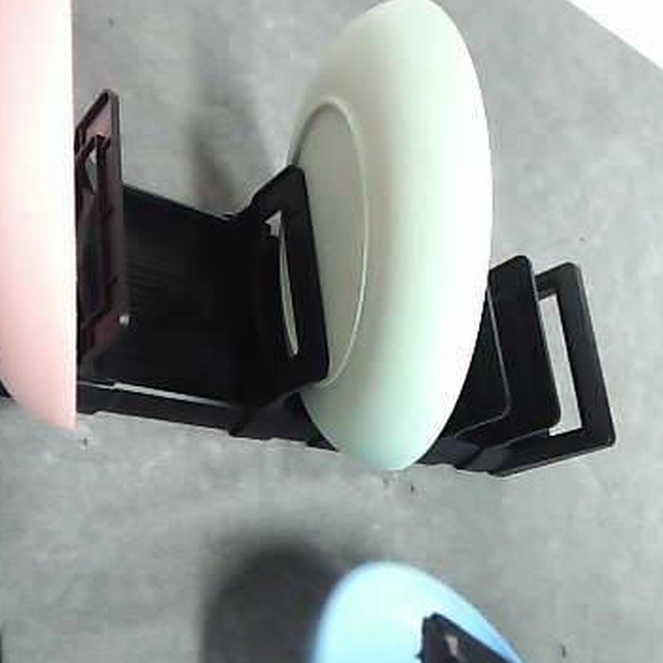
Input: Ignoring the half of the frame that the part of the pink plate at x=19, y=192 is missing from, which half remains to look at, right or left?
Output: left
Input: Suppose a toy car drives from the black rack at x=199, y=304 straight to the photo's right side. Does it have to cross the middle of the photo?
Output: yes
Input: Stitching this image onto the left end of a panorama, would the black rack at x=199, y=304 sit nearer the stitch line than the far edge?
Output: no
